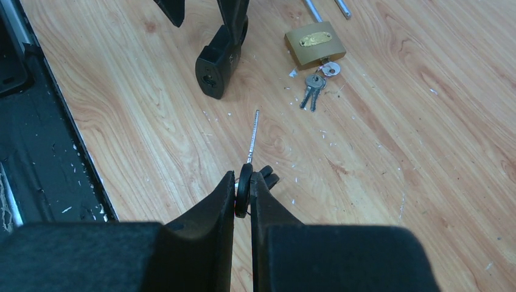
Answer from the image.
Q: For someone opposite the camera, to bring the black padlock at pixel <219, 57> closer to the key at pixel <316, 82>, should I say move it to your right or left? Answer in JSON.
A: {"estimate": "left"}
Q: Which appears later when sweeping across the photo from right to left, the black padlock at pixel <219, 57> or the key at pixel <316, 82>? Answer in JSON.
A: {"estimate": "the black padlock"}
